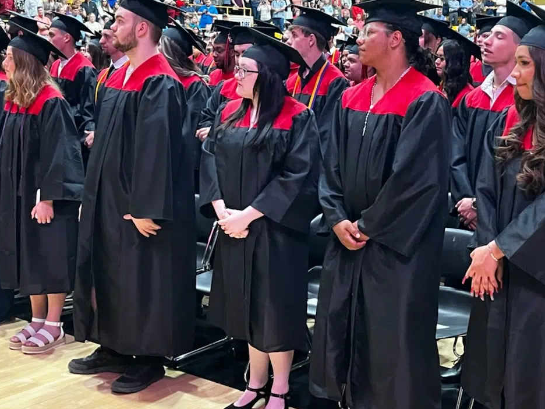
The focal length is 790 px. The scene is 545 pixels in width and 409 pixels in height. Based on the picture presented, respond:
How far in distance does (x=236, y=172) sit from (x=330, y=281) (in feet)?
2.38

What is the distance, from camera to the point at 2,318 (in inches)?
208

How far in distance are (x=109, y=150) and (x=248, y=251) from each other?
3.17 feet

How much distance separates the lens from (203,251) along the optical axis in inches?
203

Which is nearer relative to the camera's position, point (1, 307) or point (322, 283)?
point (322, 283)

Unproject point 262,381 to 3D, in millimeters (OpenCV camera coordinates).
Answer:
(-47, 875, 3946)

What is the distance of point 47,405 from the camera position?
13.2 ft

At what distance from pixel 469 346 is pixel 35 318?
293cm

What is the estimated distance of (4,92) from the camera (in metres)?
5.13

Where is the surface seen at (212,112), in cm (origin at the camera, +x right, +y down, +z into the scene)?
(-42, -64, 551)

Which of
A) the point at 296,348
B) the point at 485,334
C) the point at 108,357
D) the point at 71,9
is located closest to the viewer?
the point at 485,334

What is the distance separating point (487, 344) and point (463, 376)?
0.22 meters

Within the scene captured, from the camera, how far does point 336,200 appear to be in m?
3.46

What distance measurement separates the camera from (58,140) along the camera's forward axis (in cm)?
468

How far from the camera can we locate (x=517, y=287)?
2907mm

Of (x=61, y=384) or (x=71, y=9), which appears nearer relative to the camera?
(x=61, y=384)

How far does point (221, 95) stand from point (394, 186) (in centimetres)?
245

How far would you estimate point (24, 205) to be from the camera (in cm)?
477

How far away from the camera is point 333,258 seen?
11.4 feet

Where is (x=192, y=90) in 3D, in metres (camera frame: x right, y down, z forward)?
(-0.58, -0.83, 5.73)

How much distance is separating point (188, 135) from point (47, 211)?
1.06m

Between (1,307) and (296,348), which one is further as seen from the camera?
(1,307)

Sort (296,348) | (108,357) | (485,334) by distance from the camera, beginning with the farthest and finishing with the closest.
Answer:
1. (108,357)
2. (296,348)
3. (485,334)
